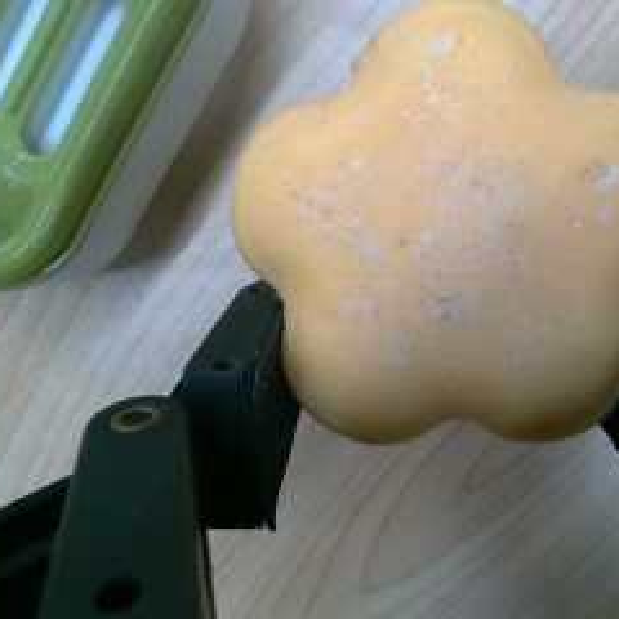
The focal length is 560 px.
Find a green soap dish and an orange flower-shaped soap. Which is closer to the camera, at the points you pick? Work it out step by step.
Green soap dish: pixel (21, 101), depth ≈ 13.1 cm
Orange flower-shaped soap: pixel (462, 199), depth ≈ 7.3 cm
Comparison: 7.3 < 13.1
Closer: orange flower-shaped soap
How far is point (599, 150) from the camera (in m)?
0.072
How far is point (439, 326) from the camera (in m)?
0.075
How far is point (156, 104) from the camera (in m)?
0.108
